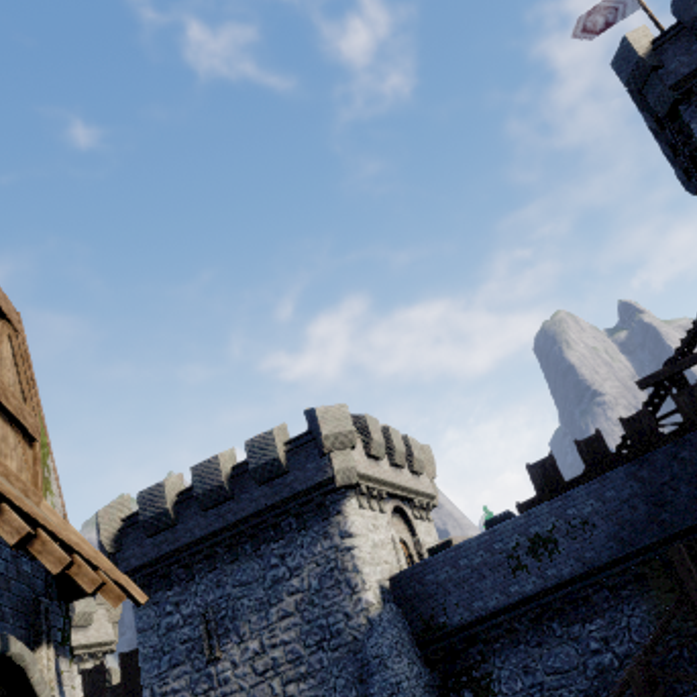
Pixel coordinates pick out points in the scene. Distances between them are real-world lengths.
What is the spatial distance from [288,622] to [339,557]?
113 inches

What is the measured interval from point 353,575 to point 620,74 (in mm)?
20838

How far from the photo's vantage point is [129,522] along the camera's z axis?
29218 mm

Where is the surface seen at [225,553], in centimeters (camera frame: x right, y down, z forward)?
(-444, 787, 2742)

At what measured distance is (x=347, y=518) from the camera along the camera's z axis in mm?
25588

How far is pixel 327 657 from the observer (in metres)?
24.3

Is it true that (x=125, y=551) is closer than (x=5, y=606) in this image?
No

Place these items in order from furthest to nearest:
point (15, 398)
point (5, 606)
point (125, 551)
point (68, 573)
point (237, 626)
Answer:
point (125, 551) > point (237, 626) > point (15, 398) > point (68, 573) > point (5, 606)

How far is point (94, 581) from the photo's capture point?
29.4 feet

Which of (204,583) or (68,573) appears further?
(204,583)

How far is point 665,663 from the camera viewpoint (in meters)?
19.8

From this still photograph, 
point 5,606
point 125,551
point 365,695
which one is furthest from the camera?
point 125,551

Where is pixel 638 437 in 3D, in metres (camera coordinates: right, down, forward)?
(10.43, 3.18, 22.06)

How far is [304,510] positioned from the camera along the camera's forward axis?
1040 inches

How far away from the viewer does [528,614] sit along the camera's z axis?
22.4 metres

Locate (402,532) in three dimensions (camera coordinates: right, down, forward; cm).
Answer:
(272, 825, 3017)

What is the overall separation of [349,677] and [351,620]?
177cm

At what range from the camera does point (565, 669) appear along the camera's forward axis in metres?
21.6

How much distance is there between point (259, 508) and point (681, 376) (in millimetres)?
16971

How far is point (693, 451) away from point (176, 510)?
1995cm

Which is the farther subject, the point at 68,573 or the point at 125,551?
the point at 125,551

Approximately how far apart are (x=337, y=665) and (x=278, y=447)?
801 centimetres

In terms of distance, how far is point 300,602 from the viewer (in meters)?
25.4
